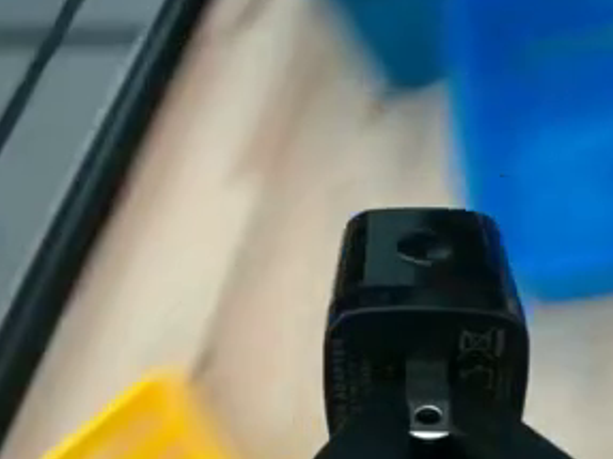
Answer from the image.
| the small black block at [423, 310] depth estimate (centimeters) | 10.6 |
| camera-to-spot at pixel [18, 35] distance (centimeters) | 219.5 |
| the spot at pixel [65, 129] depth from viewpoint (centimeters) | 187.5 |
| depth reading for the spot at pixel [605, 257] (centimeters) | 23.0 |
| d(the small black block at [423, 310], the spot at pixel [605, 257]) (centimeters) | 15.0 |
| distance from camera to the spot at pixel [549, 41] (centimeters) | 33.0 |
